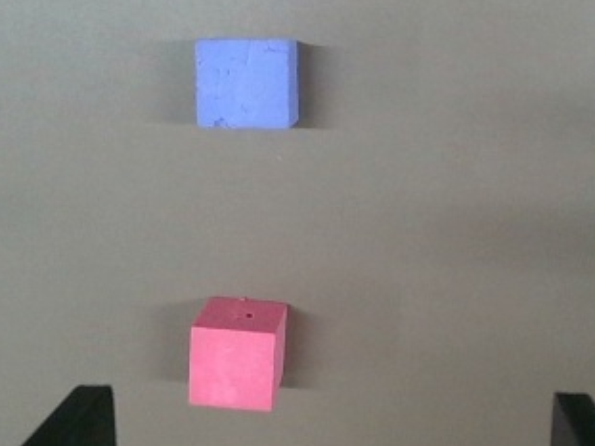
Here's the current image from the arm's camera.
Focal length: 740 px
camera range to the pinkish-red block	20.5in.
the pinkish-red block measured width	2.5in.
